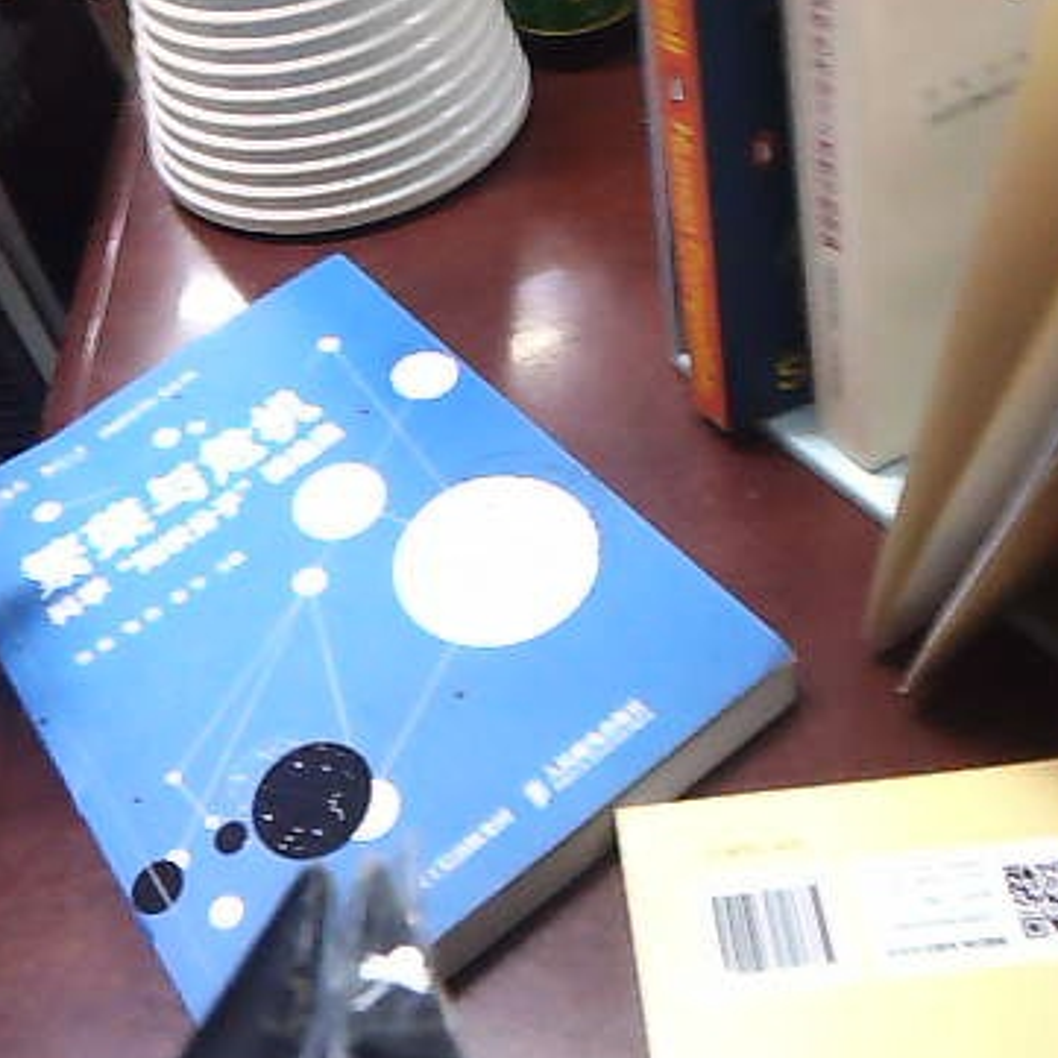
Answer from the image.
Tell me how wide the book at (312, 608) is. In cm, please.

17.5 cm

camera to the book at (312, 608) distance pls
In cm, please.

39.4 cm

